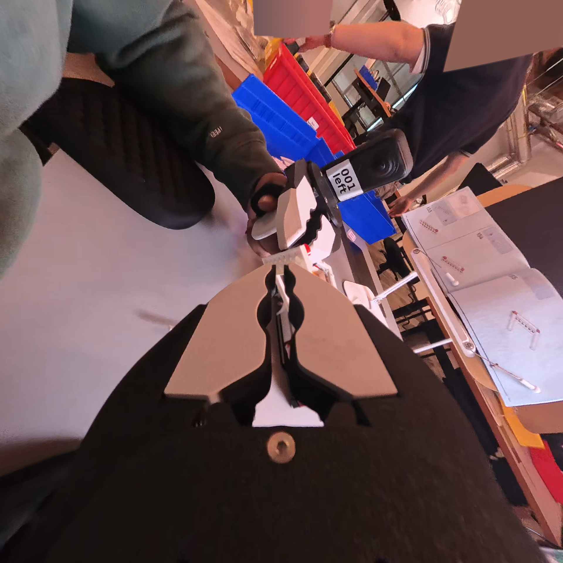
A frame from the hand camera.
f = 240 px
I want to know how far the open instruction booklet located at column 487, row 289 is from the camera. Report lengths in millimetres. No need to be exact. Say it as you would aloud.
Three hundred ninety-one millimetres.
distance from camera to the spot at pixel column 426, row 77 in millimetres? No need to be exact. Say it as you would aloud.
Nine hundred fifty-one millimetres.
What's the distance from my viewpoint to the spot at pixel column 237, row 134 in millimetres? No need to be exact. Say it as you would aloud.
Two hundred ninety-six millimetres.
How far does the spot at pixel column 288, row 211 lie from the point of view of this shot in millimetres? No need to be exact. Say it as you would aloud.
One hundred seventy-two millimetres.
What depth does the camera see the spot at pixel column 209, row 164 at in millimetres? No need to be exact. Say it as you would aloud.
Three hundred seventeen millimetres.
